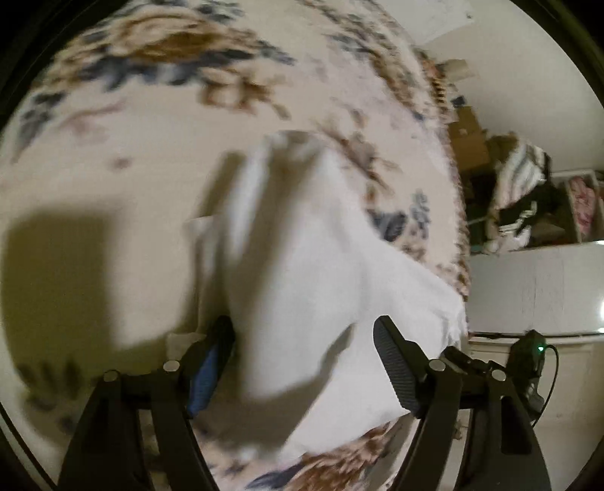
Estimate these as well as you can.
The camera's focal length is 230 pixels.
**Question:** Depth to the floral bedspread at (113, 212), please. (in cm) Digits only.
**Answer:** 8.2

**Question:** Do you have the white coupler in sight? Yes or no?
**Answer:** No.

